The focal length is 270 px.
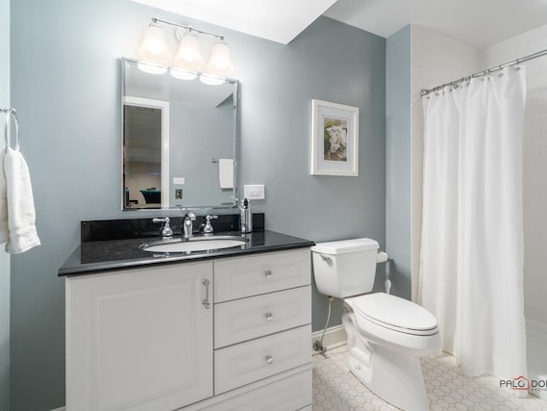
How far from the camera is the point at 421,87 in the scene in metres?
2.07

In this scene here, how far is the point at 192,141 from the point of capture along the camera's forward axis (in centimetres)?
160

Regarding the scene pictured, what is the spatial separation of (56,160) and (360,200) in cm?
191

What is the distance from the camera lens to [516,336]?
4.79 ft

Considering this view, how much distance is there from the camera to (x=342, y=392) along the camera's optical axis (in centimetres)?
158

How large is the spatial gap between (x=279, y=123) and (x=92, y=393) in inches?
62.8

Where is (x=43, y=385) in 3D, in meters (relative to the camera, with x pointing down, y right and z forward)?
(0.83, -1.06, 1.32)

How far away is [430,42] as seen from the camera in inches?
83.6

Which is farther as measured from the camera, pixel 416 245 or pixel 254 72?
pixel 416 245

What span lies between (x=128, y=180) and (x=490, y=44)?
3099mm

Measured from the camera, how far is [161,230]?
150 centimetres

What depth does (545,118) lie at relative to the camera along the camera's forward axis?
2.09 m

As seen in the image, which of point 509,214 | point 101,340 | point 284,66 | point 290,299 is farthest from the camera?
point 284,66

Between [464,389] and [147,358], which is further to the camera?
[464,389]

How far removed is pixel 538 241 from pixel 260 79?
252cm

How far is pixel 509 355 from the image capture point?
1510 mm

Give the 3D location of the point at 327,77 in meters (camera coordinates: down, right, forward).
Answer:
(-0.94, 0.40, 1.99)

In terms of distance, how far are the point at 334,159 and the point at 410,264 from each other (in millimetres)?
1002

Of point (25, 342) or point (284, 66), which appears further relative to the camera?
point (284, 66)

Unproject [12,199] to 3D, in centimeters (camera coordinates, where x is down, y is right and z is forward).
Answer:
(-2, -89, 98)

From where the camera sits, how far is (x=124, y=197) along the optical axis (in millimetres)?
1444

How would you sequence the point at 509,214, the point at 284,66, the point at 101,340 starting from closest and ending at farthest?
the point at 101,340, the point at 509,214, the point at 284,66

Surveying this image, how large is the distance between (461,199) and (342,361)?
1.35 meters
